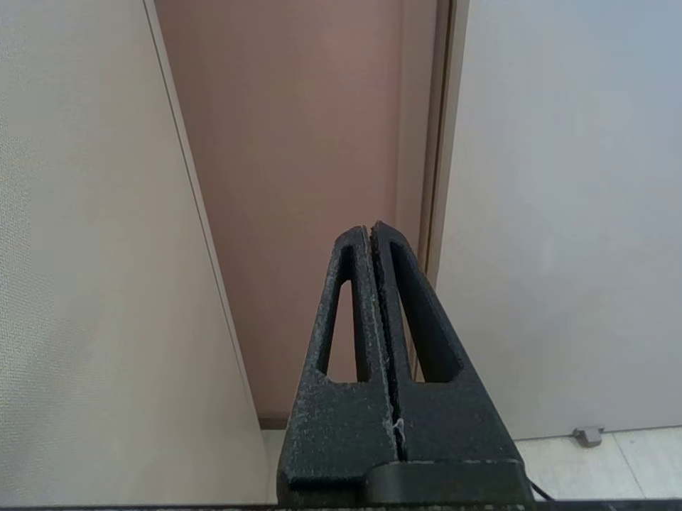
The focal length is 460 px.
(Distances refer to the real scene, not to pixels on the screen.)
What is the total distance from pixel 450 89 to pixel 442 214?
150mm

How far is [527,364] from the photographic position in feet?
2.426

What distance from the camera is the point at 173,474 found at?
415 millimetres

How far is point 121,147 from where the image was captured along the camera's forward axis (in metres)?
0.346

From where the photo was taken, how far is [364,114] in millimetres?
577

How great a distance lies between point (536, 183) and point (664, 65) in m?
0.162

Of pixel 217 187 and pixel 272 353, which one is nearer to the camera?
pixel 217 187

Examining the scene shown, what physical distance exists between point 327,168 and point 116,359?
0.379m

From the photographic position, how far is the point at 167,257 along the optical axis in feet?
1.402

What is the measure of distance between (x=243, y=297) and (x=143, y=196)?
1.282 ft

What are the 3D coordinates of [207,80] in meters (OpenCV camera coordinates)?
(-0.160, -0.210, 0.549)

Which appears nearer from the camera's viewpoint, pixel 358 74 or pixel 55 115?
pixel 55 115

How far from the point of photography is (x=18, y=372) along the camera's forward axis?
22.8cm

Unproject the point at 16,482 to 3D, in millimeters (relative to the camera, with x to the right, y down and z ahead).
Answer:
(-162, 114, 221)

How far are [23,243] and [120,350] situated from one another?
4.85 inches

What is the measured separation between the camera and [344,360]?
83.6cm

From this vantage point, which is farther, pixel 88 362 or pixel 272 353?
pixel 272 353

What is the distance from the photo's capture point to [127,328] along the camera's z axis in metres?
0.343

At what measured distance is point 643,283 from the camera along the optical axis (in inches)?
25.14

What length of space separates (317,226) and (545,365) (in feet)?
1.409

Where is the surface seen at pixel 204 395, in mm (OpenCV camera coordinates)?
(-154, 159, 514)

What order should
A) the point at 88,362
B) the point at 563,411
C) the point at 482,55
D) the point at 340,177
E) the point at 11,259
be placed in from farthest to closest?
the point at 563,411
the point at 340,177
the point at 482,55
the point at 88,362
the point at 11,259

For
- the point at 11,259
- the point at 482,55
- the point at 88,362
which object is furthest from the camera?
the point at 482,55
